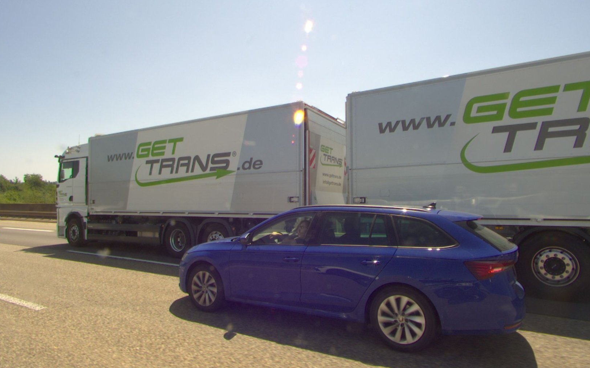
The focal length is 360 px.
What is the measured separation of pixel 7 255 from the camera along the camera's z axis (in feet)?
32.2

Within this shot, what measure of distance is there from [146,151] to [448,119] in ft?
26.8

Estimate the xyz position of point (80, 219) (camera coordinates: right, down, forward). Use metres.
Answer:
(-7.40, 1.19, 11.98)

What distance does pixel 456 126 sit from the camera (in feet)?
20.5

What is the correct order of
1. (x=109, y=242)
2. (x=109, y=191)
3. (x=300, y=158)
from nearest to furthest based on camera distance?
1. (x=300, y=158)
2. (x=109, y=191)
3. (x=109, y=242)

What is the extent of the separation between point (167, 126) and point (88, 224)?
474 cm

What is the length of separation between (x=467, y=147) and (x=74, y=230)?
12.4 metres

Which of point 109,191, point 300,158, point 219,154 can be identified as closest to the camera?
point 300,158

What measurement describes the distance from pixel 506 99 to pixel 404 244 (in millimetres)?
3782

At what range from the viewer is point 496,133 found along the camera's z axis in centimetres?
600

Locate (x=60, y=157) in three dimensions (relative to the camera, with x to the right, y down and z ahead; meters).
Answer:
(-8.64, -0.92, 12.88)

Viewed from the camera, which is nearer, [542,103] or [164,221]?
[542,103]

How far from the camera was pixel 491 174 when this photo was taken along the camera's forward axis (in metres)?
6.08

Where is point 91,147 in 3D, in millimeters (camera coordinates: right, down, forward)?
(-6760, -1173, 11627)

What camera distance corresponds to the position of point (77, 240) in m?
12.0

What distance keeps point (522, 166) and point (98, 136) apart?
11.6 meters

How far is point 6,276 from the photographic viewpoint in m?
6.97

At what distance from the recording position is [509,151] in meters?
5.89

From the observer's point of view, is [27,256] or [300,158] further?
[27,256]

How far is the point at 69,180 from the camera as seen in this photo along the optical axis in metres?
12.4

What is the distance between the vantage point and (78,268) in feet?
26.2

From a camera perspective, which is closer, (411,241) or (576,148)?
(411,241)

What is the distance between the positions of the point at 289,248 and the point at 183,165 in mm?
6246
